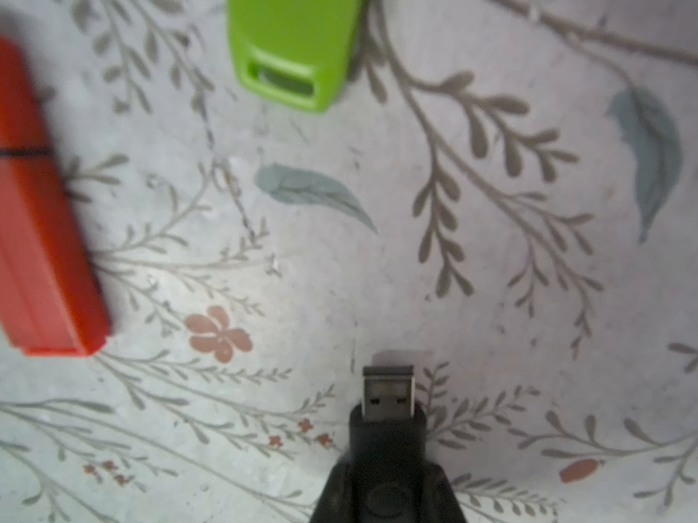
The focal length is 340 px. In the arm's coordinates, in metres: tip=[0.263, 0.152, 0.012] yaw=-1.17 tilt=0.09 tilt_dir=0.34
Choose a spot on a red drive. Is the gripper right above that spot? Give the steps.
Red drive: at (3, 191)
Where the gripper would land: (389, 486)
Error right in the picture ≈ -0.068 m
Error up in the picture ≈ 0.076 m
Picture right, in the arm's axes = (cos(yaw), sin(yaw)) = (cos(-1.17), sin(-1.17)) = (0.390, -0.921)
Picture up, in the arm's axes = (-sin(yaw), cos(yaw)) = (0.921, 0.390)
Move = error right × picture right + error up × picture up = -0.068 × (0.390, -0.921) + 0.076 × (0.921, 0.390) = (0.043, 0.092) m
Target = tip + move = (0.263, 0.152) + (0.043, 0.092) = (0.306, 0.244) m
Length of the move = √(0.043² + 0.092²) = 0.102 m
Lined up (within 0.02 m)? 0.102 ≥ 0.02, so no
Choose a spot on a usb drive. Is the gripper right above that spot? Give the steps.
Usb drive: at (387, 442)
Where the gripper would land: (389, 486)
Error right in the picture ≈ 0.000 m
Error up in the picture ≈ 0.020 m
Picture right, in the arm's axes = (cos(yaw), sin(yaw)) = (cos(-1.17), sin(-1.17)) = (0.390, -0.921)
Picture up, in the arm's axes = (-sin(yaw), cos(yaw)) = (0.921, 0.390)
Move = error right × picture right + error up × picture up = 0.000 × (0.390, -0.921) + 0.020 × (0.921, 0.390) = (0.018, 0.008) m
Target = tip + move = (0.263, 0.152) + (0.018, 0.008) = (0.281, 0.160) m
Length of the move = √(0.018² + 0.008²) = 0.01970 m
Lined up (within 0.02 m)? 0.01970 < 0.02, so yes
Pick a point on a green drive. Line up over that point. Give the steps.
Green drive: at (294, 51)
Where the gripper would land: (389, 486)
Error right in the picture ≈ -0.015 m
Error up in the picture ≈ 0.095 m
Picture right, in the arm's axes = (cos(yaw), sin(yaw)) = (cos(-1.17), sin(-1.17)) = (0.390, -0.921)
Picture up, in the arm's axes = (-sin(yaw), cos(yaw)) = (0.921, 0.390)
Move = error right × picture right + error up × picture up = -0.015 × (0.390, -0.921) + 0.095 × (0.921, 0.390) = (0.082, 0.051) m
Target = tip + move = (0.263, 0.152) + (0.082, 0.051) = (0.345, 0.203) m
Length of the move = √(0.082² + 0.051²) = 0.097 m
Lined up before moving (within 0.02 m)? 0.097 ≥ 0.02, so no
